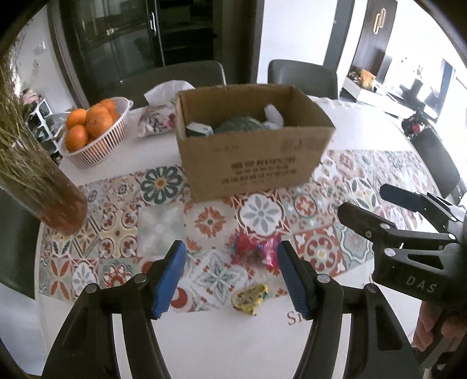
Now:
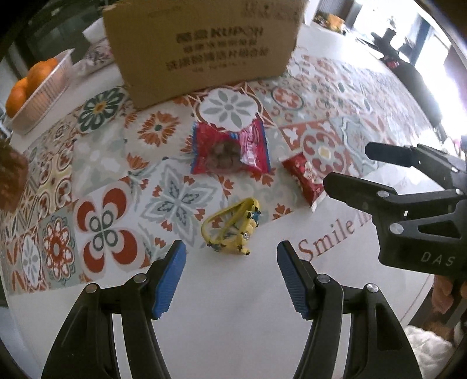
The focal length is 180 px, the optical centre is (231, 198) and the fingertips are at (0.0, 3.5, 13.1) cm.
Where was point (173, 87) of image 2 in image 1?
[223, 190]
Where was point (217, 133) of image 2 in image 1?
[250, 242]
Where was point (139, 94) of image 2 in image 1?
[198, 192]
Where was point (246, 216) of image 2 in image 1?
[258, 295]
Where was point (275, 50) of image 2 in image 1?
[302, 170]
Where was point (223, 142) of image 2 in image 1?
[253, 249]
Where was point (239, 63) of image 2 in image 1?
[273, 179]
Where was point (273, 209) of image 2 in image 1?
[276, 291]
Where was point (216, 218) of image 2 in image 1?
[241, 292]
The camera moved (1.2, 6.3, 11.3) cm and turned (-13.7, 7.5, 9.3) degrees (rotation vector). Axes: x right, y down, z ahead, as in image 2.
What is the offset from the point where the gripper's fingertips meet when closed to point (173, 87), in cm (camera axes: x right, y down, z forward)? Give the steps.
Same point in image 1: (223, 190)
Lens distortion: too large to triangulate
Estimated depth ≈ 18.7 cm
Right of the camera ≈ -7.4 cm
Down from the camera ≈ -14.1 cm
Offset = (right, down, depth) − fingertips = (-7.4, -14.1, 18.7) − (0.0, 3.5, 13.1) = (-7.4, -17.6, 5.6) cm
Would the fingertips close on that exact spot? no
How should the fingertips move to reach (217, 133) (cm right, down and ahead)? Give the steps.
Same point in image 1: (250, 242)
Lens distortion: too large to triangulate
Estimated depth ≈ 16.3 cm
Right of the camera ≈ -1.3 cm
Down from the camera ≈ -6.2 cm
Offset = (right, down, depth) − fingertips = (-1.3, -6.2, 16.3) − (0.0, 3.5, 13.1) = (-1.3, -9.7, 3.2) cm
Would the fingertips close on that exact spot? no
